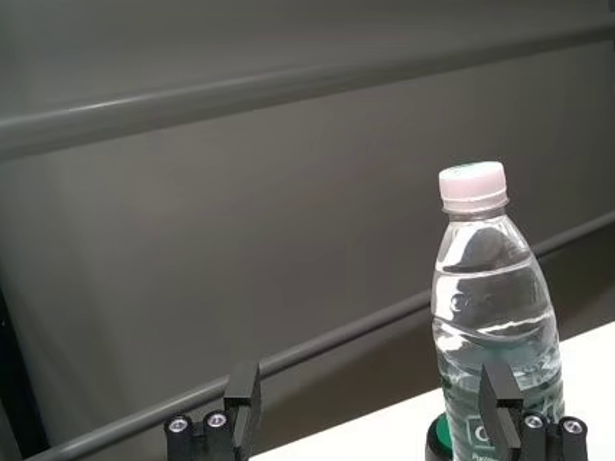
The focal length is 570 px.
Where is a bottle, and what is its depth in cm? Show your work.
Pixel: (491, 300)
Edge pixels: (436, 340), (555, 323)
Apparent span = √((555 - 436)² + (340 - 323)²) = 120 px
Actual span ≈ 5.9 cm
Depth = focal length · actual span / apparent span = 570 · 5.9 / 120 = 28.0 cm
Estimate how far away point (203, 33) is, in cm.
82.5
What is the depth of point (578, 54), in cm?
119.0
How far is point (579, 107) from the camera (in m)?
1.205
